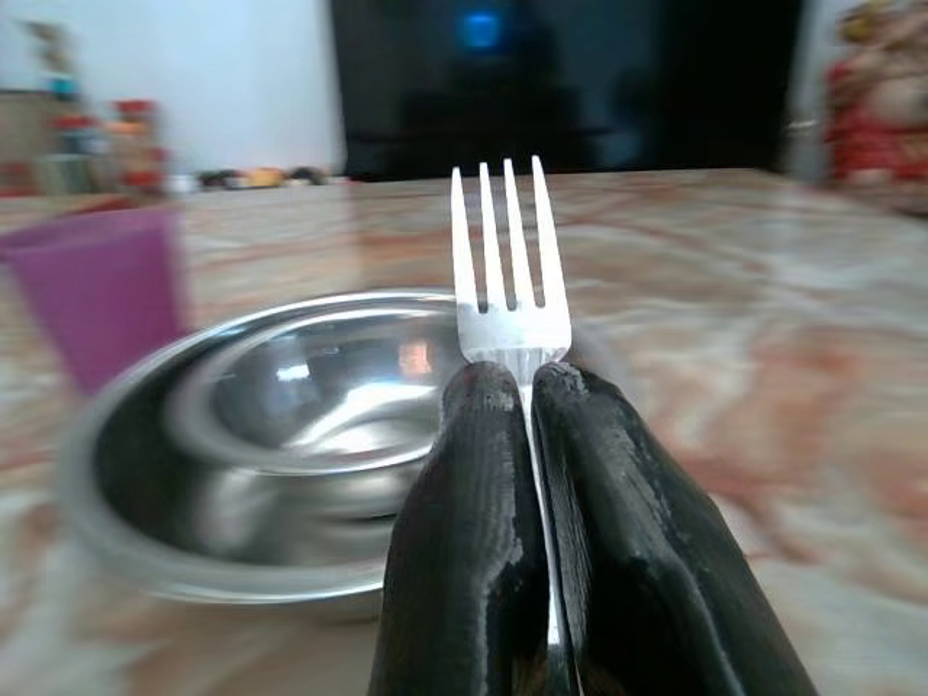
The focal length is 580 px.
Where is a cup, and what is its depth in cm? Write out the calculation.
Position in the image: (100, 283)
Edge pixels: (37, 320), (177, 235)
Span in pixels = √((177 − 37)² + (320 − 235)²) = 164 px
Actual span ≈ 7.0 cm
Depth = focal length × actual span ÷ span in pixels = 580 × 7.0 ÷ 164 = 24.8 cm
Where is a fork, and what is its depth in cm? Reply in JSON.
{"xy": [515, 332], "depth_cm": 12.0}
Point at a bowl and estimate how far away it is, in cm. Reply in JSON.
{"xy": [318, 392], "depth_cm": 22.2}
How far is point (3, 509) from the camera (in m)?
0.215
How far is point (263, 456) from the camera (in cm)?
16.9
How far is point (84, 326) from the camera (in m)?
0.253
